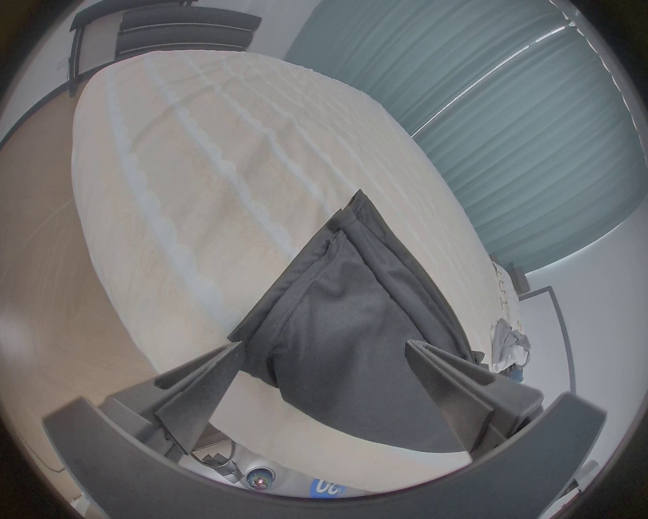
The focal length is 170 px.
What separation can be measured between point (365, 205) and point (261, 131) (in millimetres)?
169

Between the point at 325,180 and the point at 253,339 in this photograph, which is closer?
the point at 253,339

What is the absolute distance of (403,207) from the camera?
0.329m

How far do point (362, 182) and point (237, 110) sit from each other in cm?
22.1

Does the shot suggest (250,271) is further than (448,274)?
No

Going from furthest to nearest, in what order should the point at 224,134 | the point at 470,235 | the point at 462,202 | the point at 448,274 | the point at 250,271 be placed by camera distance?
1. the point at 462,202
2. the point at 470,235
3. the point at 448,274
4. the point at 224,134
5. the point at 250,271

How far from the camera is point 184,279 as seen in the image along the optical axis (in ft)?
0.328

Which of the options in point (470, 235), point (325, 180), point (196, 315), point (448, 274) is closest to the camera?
point (196, 315)

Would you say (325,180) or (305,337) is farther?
(325,180)

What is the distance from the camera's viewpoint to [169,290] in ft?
0.303

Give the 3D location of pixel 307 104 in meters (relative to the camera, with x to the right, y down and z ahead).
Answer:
(-0.033, -0.338, 0.303)

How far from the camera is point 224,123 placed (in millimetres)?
162

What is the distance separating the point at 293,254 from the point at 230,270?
2.24 inches

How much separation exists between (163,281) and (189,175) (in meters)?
0.095

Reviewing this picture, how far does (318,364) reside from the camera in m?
0.124

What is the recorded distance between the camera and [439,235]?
40.6cm

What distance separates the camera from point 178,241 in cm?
10.5

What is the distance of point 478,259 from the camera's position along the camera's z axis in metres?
0.661

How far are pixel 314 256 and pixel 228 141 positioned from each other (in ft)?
0.531

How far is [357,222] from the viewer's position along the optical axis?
0.204 metres

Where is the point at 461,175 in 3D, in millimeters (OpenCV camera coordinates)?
(1153, -698, 1133)

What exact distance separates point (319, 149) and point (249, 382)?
0.299 metres

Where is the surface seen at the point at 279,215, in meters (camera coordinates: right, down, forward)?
(-0.042, -0.043, 0.163)
